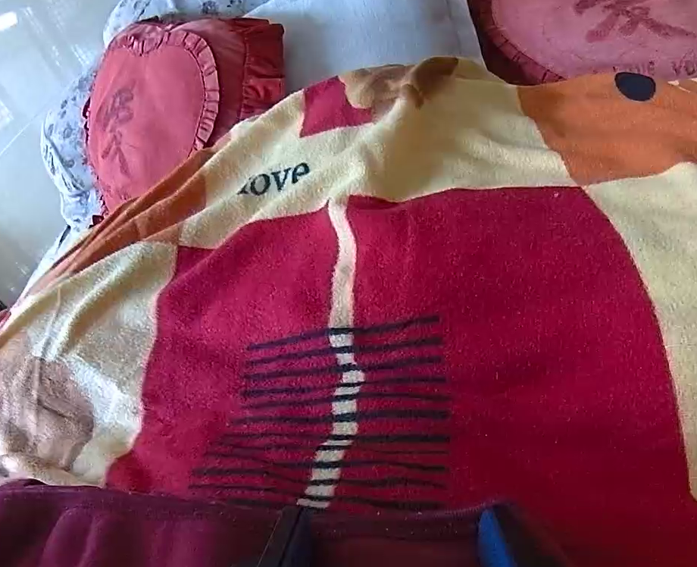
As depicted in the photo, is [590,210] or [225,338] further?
[225,338]

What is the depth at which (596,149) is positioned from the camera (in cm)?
23.2

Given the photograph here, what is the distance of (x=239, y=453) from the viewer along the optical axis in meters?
0.192

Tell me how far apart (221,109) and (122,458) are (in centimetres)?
37.7

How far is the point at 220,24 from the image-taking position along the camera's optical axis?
469 mm

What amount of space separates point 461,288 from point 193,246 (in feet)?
0.613

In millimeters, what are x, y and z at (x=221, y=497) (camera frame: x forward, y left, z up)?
(169, 53, -83)

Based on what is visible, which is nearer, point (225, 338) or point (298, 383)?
point (298, 383)

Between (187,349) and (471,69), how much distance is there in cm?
29.3

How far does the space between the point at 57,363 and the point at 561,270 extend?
30.5 centimetres

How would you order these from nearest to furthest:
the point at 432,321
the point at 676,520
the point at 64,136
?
the point at 676,520 < the point at 432,321 < the point at 64,136

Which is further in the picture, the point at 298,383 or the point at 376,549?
the point at 298,383

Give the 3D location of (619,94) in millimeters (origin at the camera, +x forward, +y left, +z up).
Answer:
(257, -171, 138)

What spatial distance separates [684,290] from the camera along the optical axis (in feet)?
0.465

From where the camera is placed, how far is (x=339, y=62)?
0.485 m

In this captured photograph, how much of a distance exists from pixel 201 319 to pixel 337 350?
99 millimetres

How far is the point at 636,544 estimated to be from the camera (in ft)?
0.327

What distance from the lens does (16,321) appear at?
301mm

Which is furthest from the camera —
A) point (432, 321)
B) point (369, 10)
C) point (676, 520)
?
point (369, 10)

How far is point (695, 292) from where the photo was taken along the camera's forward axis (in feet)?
0.455

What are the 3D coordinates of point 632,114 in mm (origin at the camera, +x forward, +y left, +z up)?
(238, -167, 116)

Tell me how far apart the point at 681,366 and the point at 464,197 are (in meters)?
0.132

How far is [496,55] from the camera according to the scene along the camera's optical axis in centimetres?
52.1
